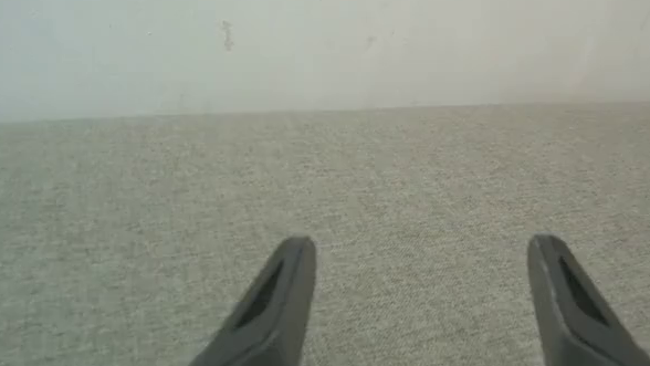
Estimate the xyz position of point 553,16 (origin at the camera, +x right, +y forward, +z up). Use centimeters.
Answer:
(20.6, 46.9, 15.4)

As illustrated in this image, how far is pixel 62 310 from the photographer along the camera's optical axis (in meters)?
0.192

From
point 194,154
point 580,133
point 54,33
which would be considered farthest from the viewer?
point 54,33

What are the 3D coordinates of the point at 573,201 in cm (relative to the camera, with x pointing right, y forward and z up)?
(12.5, 26.3, -1.0)

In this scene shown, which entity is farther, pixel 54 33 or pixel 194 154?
pixel 54 33

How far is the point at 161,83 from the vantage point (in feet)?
1.366

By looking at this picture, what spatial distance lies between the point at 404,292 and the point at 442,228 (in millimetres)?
47

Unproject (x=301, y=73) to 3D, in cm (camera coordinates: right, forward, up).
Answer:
(-1.8, 44.0, 8.5)

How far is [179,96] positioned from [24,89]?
0.305 ft

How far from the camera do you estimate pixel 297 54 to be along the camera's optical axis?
1.409ft

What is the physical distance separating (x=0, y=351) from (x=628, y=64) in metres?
0.565

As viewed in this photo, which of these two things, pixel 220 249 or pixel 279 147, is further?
pixel 279 147

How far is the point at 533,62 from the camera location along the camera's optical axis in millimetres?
493

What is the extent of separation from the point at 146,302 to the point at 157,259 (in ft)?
0.078

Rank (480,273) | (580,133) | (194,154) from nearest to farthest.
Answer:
(480,273), (194,154), (580,133)

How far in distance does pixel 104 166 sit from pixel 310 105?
8.15 inches

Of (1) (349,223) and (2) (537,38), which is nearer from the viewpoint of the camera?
(1) (349,223)

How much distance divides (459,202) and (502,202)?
0.022m

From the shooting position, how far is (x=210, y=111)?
17.25 inches

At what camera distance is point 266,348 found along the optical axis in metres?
0.081

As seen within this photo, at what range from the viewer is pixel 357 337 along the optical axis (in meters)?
0.181

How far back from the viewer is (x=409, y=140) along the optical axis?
1.042 feet

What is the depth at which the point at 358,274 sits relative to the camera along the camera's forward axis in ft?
0.682
